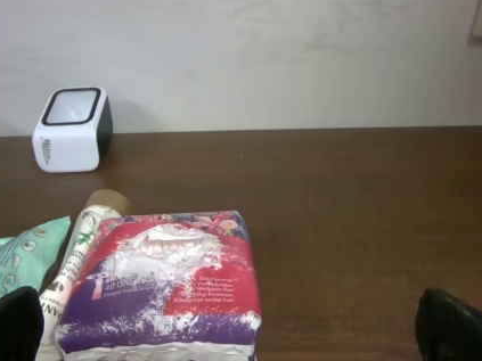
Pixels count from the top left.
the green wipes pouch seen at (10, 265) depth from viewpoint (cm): 29.5
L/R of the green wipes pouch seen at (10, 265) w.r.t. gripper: left
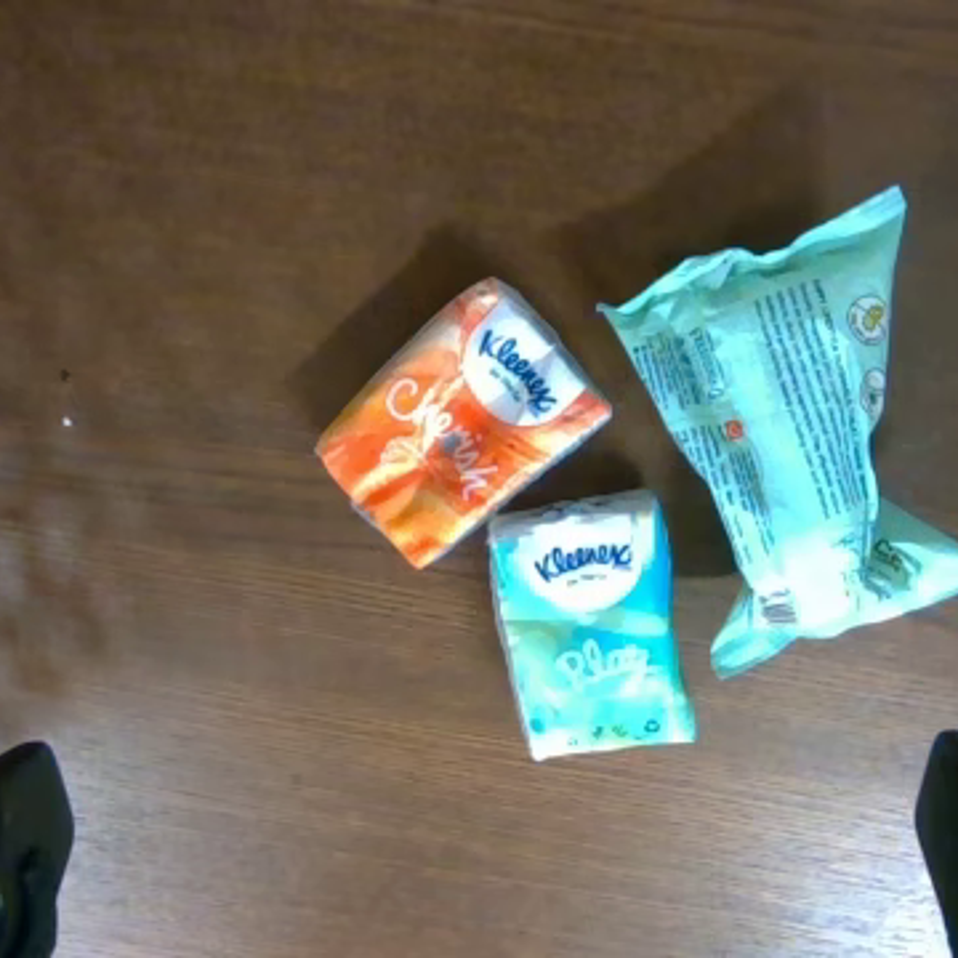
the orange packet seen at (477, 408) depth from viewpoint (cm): 25.0
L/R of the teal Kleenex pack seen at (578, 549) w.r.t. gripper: right
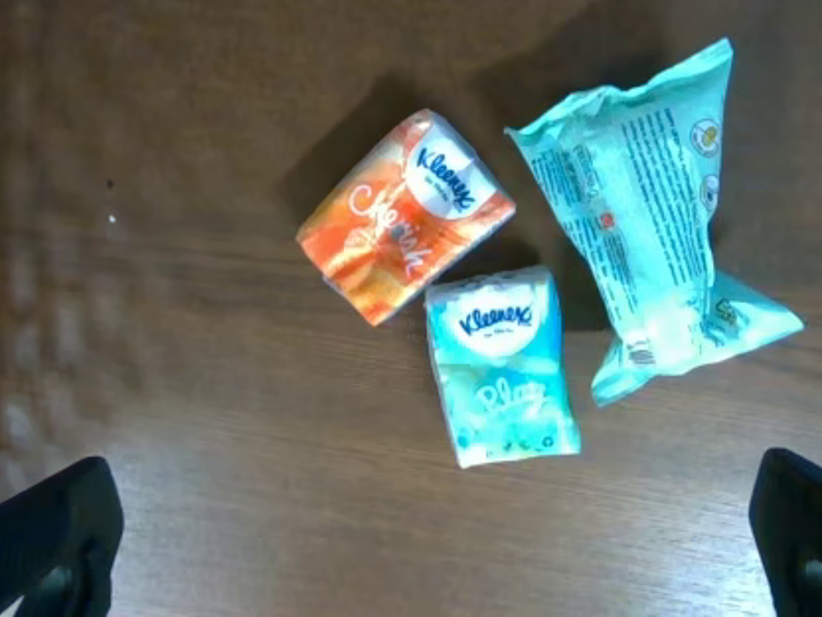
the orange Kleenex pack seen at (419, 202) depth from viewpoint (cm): 25.1
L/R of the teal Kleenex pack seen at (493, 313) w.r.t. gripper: right
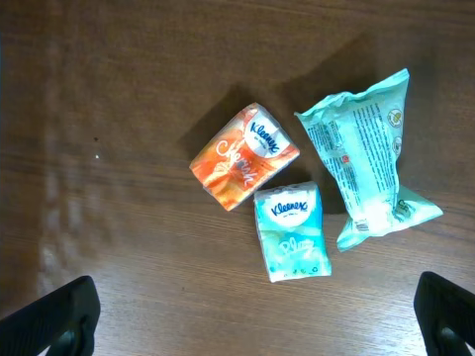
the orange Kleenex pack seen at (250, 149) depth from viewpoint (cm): 25.1
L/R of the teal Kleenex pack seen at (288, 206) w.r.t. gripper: right
